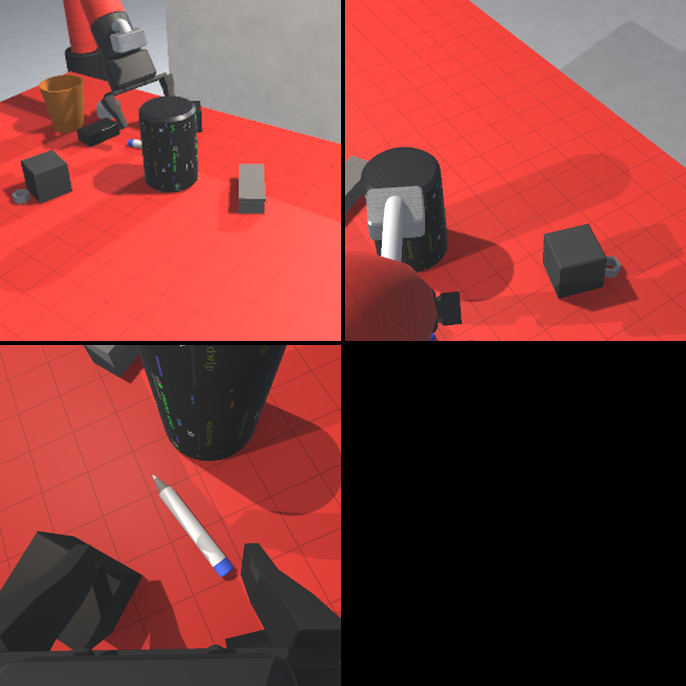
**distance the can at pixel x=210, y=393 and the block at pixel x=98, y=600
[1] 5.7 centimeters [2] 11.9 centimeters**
2

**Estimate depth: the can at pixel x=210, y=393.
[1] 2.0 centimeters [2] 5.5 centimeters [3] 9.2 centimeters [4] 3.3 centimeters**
3

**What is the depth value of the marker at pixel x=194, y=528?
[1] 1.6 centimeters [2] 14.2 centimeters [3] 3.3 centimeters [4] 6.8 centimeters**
2

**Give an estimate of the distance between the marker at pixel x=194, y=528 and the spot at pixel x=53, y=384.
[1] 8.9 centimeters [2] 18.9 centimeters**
2

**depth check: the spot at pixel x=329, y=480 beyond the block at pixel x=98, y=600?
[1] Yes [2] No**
1

